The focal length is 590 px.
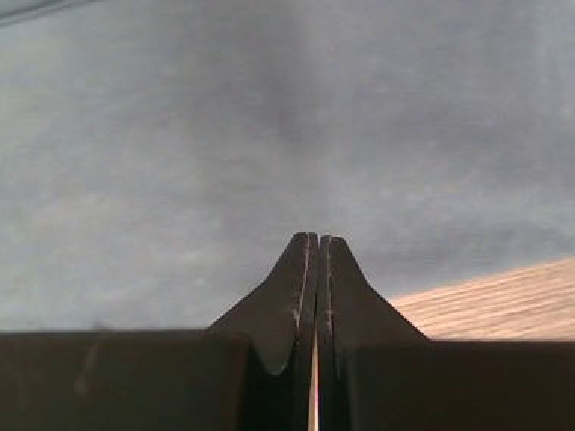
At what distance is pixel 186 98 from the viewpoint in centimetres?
16.7

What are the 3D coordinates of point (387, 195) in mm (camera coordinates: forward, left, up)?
(176, -30, 6)

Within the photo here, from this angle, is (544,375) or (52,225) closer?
(544,375)

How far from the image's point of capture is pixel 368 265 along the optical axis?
18.8 cm

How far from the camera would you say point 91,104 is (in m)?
0.17

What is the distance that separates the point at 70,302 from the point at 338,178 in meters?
0.10

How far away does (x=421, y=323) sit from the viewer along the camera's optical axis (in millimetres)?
197

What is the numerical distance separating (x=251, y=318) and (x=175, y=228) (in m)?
0.10

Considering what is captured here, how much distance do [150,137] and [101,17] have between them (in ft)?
0.12

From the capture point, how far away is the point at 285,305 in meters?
0.10

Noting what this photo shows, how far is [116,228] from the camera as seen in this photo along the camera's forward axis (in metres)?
0.19

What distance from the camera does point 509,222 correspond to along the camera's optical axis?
0.18 m

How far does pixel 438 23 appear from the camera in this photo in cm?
15.2

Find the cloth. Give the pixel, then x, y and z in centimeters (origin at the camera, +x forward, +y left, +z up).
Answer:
[222, 92], at (16.6, 1.8, 3.5)

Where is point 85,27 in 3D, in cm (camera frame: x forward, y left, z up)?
(16.1, 5.4, 5.1)

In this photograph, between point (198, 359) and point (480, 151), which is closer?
point (198, 359)

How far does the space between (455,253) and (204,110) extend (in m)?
0.09

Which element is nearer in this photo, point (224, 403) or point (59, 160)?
point (224, 403)
